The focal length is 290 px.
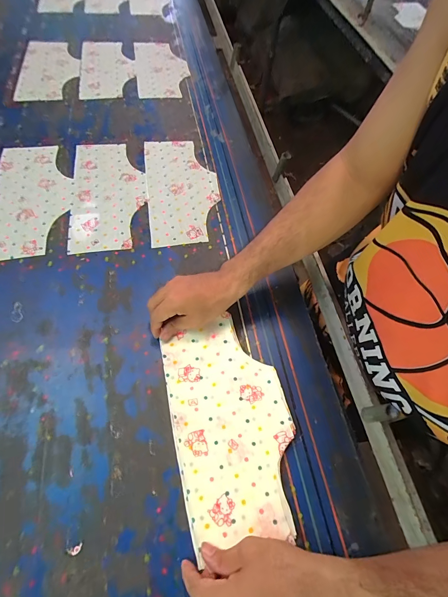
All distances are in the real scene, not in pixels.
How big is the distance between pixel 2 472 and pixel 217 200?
567mm

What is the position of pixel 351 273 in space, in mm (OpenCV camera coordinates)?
(173, -35, 400)

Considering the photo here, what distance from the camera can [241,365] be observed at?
44.2cm

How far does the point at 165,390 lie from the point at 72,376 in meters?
0.140

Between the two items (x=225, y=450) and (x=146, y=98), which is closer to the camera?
(x=225, y=450)

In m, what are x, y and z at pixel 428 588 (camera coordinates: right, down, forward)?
(0.180, 0.256, 0.260)

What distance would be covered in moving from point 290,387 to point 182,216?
384 millimetres

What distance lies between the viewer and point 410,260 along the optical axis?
0.901 feet

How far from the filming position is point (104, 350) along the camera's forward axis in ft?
1.499

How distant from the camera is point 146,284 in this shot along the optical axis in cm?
52.3

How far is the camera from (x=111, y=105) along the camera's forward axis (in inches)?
30.85

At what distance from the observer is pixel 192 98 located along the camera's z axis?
2.674 ft

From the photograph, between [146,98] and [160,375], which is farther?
[146,98]

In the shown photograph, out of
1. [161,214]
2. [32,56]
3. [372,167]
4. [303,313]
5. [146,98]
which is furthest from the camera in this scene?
[32,56]

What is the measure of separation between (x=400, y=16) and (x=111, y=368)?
64.09 inches

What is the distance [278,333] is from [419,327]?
23.7 cm

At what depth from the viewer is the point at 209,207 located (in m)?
0.615

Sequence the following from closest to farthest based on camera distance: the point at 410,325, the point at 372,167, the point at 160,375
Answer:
the point at 410,325 → the point at 372,167 → the point at 160,375

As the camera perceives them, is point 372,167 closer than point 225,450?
Yes

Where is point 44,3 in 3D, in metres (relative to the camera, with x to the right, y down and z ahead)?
(-0.685, -1.124, 1.122)

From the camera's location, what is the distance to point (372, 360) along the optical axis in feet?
1.258

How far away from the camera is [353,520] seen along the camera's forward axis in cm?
38.3

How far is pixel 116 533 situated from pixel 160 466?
0.274ft
